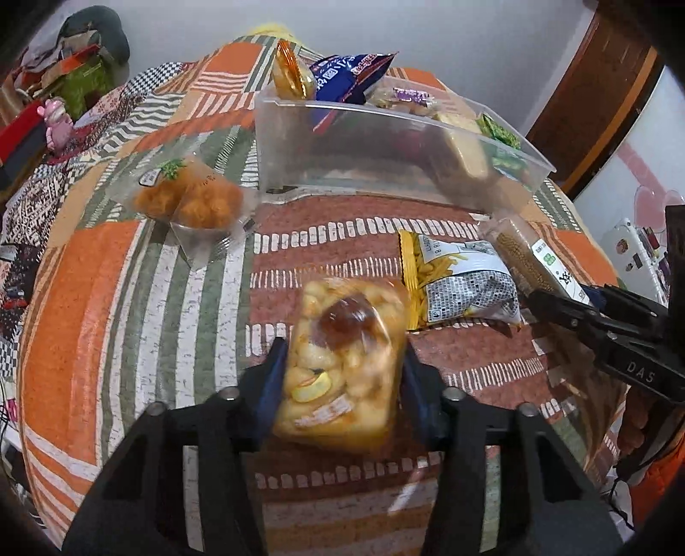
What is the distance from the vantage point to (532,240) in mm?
143

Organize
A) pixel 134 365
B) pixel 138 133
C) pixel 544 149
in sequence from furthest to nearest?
pixel 544 149 > pixel 138 133 > pixel 134 365

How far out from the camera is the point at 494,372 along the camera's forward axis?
0.384 ft

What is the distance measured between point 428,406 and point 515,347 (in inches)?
3.72

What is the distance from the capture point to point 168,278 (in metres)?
0.137

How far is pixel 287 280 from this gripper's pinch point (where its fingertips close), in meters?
0.049

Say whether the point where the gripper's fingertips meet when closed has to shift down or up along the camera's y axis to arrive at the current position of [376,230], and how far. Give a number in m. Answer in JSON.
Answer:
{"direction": "up", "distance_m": 0.064}

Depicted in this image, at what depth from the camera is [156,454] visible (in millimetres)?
44

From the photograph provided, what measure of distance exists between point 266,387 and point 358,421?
0.035 meters

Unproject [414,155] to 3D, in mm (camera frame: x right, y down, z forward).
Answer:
(50, -87, 168)

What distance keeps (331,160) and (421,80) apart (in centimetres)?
64.7

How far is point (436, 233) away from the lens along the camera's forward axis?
6.90 inches

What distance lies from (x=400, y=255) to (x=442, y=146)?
3.37 inches

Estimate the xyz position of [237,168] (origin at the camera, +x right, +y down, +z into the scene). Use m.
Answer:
(-0.093, -0.095, 0.203)

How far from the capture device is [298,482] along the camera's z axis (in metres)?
0.090

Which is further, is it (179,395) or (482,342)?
(482,342)

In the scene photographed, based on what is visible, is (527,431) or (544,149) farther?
(544,149)

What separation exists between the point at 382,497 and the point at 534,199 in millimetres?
347

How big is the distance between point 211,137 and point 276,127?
0.120 meters

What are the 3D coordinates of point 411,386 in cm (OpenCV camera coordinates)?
(2.4, 3.9, 8.5)

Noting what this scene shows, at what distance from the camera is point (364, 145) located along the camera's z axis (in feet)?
0.533

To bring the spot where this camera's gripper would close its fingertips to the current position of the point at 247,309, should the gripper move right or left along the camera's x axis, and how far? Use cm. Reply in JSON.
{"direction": "left", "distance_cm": 5.2}

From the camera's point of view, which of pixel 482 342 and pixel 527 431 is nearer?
pixel 527 431

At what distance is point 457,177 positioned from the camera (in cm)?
18.5

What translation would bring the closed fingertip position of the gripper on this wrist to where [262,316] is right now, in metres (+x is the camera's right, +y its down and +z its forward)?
(-0.043, -0.014, 0.004)

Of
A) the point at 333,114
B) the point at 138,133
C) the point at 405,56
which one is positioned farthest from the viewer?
the point at 405,56

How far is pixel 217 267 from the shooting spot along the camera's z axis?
0.490 feet
